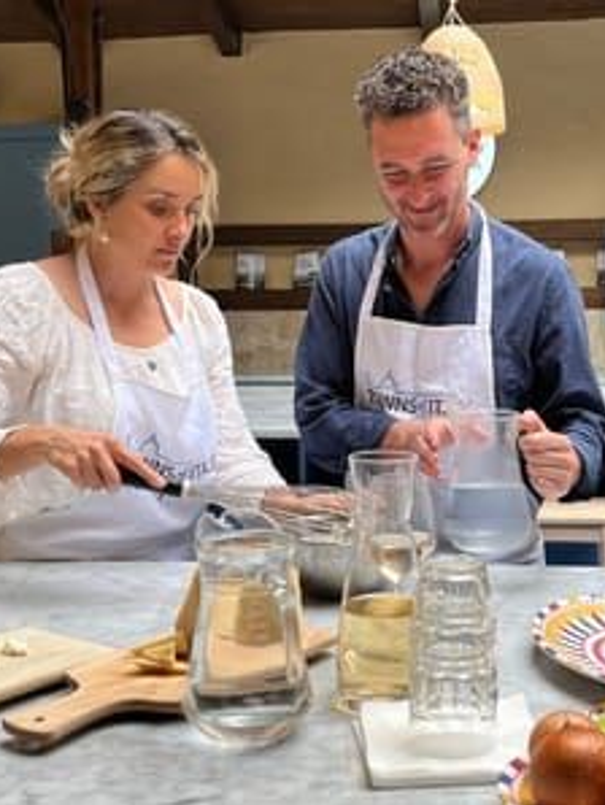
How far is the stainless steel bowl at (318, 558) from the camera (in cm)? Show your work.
Endpoints: (318, 514), (319, 600)
Physical span: about 11.1 cm
Apparent span = sqrt((319 - 318)^2 + (600 - 514)^2) = 86 px
Focal length: about 1070 px
Distance from the camera = focal length * physical span / apparent span = 1070 * 11.1 / 86 = 138.1 cm
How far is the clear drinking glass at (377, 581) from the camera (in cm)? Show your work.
Endpoints: (388, 450), (371, 700)
Physical span: about 24.7 cm
Apparent span = sqrt((388 - 371)^2 + (700 - 450)^2) = 251 px
Distance from the camera = focal length * physical span / apparent span = 1070 * 24.7 / 251 = 105.3 cm
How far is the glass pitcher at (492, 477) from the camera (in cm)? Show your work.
Endpoints: (477, 409), (491, 562)
Physical span: about 19.3 cm
Apparent span = sqrt((491 - 477)^2 + (562 - 409)^2) = 154 px
Distance from the camera = focal length * physical span / apparent span = 1070 * 19.3 / 154 = 134.1 cm
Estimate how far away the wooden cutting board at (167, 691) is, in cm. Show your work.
Endpoints: (8, 741), (328, 629)
Physical span: about 33.2 cm
Apparent span = sqrt((328 - 8)^2 + (741 - 629)^2) = 339 px
Distance from the camera = focal length * physical span / apparent span = 1070 * 33.2 / 339 = 104.8 cm
